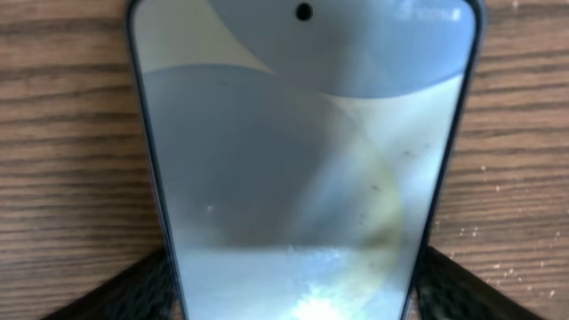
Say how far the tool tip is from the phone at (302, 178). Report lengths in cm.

3.6 cm

